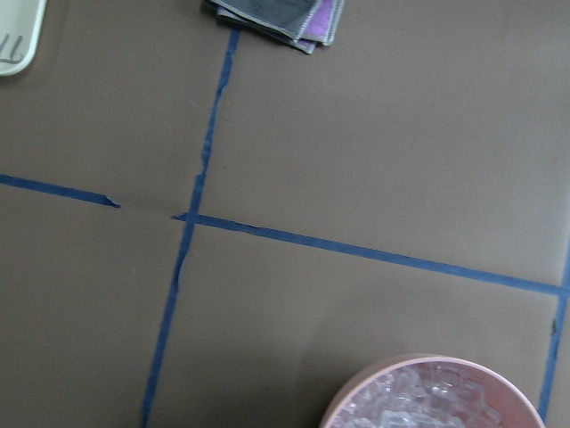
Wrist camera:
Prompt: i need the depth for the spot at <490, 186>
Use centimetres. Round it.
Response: Approx. 44 centimetres

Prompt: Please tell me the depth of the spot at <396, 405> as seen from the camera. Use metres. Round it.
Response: Approx. 0.37 metres

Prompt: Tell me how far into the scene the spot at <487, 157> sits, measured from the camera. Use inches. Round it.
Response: Approx. 17 inches

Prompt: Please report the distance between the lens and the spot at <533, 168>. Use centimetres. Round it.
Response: Approx. 44 centimetres

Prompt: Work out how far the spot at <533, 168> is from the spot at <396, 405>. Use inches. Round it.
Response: Approx. 11 inches

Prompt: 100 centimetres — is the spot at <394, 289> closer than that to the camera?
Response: Yes

